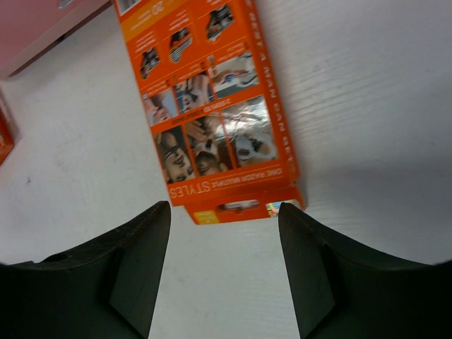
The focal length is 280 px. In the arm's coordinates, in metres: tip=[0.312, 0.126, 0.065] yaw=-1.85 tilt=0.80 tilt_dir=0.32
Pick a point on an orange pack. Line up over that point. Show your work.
Orange pack: at (201, 65)
Where the gripper would land: (249, 185)
Offset right in the picture ≈ -0.035 m
Offset up in the picture ≈ 0.076 m
Picture right, in the arm's axes = (cos(yaw), sin(yaw)) = (cos(-1.85), sin(-1.85)) = (-0.276, -0.961)
Picture up, in the arm's axes = (-sin(yaw), cos(yaw)) = (0.961, -0.276)
Move = offset right * picture right + offset up * picture up = -0.035 * (-0.276, -0.961) + 0.076 * (0.961, -0.276) = (0.083, 0.013) m
Target = tip + move = (0.312, 0.126) + (0.083, 0.013) = (0.395, 0.139) m
Distance to move = sqrt(0.083^2 + 0.013^2) = 0.084 m
Already lined up (within 0.02 m)? 0.084 >= 0.02, so no
